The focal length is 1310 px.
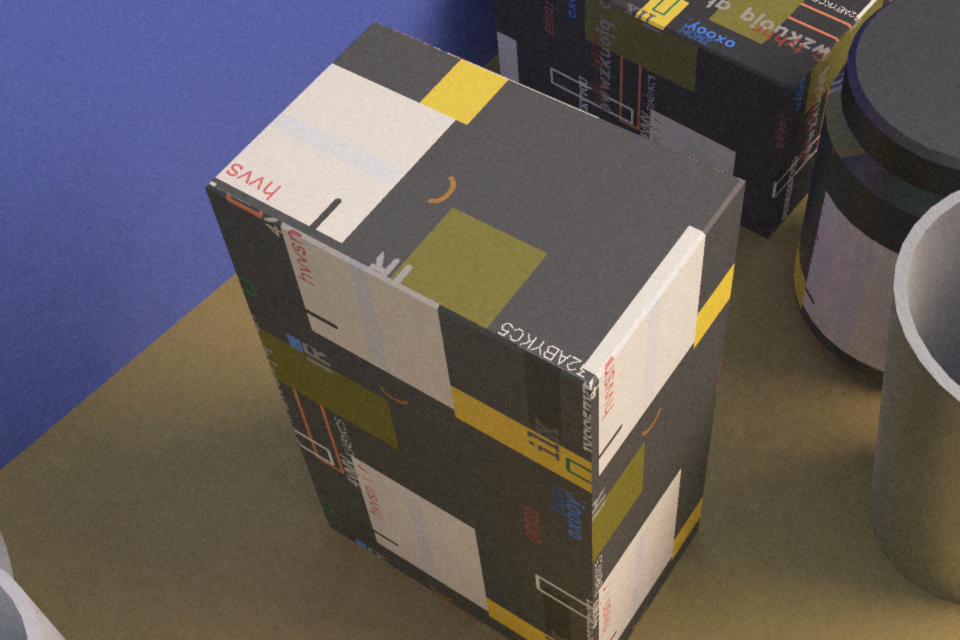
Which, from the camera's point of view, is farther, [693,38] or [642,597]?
[693,38]

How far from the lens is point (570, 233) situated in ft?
0.845

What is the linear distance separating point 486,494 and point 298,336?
5.7cm

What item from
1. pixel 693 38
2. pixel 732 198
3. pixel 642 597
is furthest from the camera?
pixel 693 38

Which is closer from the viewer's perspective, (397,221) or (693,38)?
(397,221)

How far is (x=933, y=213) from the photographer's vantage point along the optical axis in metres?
0.317

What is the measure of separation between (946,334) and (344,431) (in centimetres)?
16.6

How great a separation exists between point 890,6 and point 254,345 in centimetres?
22.6

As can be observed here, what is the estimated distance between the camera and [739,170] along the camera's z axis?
435 mm

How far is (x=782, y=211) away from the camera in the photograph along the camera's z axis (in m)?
0.448

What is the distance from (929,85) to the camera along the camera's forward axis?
0.347 metres

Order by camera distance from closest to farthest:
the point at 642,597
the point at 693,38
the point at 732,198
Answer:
the point at 732,198 < the point at 642,597 < the point at 693,38

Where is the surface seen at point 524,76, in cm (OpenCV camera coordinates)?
(1.6, -8.9, 48.0)

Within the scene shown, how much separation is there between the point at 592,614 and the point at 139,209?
19.1cm

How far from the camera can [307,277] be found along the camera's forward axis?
0.903 ft

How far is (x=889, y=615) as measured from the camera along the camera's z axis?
0.370m

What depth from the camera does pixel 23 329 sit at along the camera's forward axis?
1.295ft

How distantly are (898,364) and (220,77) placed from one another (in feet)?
0.717

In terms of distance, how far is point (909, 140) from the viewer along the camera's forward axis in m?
0.337

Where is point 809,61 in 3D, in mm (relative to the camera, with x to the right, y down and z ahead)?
(100, -79, 399)

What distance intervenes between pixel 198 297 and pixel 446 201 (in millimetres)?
208

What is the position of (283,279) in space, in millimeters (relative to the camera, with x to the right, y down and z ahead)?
(-43, -9, 283)

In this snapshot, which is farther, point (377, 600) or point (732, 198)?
point (377, 600)
